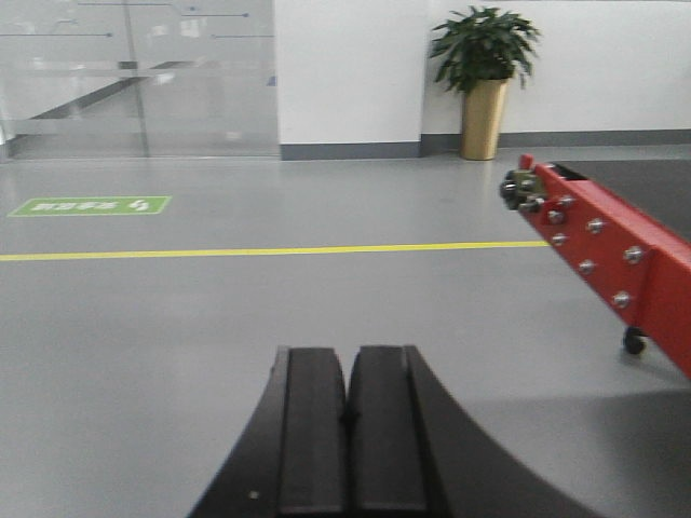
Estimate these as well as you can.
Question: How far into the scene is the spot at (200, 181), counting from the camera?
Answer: ~3.08 m

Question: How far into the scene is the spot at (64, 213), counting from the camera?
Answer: ~2.63 m

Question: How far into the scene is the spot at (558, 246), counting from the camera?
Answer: ~0.82 m

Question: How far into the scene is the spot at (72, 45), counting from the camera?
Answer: ~3.18 m

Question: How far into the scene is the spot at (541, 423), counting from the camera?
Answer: ~1.36 m

